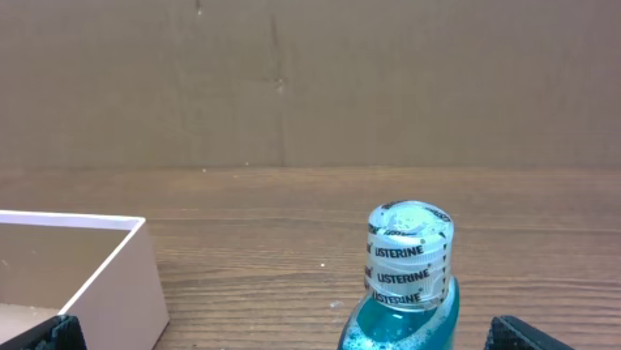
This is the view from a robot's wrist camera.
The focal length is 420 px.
So how far is the point at <435, 320> from the blue Listerine bottle at <399, 332>, in inches?
The segment joining the point at <435, 320> and the blue Listerine bottle at <399, 332> has a length of 0.6 inches.
So how far is the point at <619, 261> from the point at <252, 276>, in inches?
The segment joining the point at <619, 261> and the point at <252, 276> has a length of 13.4 inches.
So how far is the point at <296, 141> from the point at <60, 182>, in inches?
The segment joining the point at <296, 141> and the point at <60, 182> has a length of 14.5 inches.
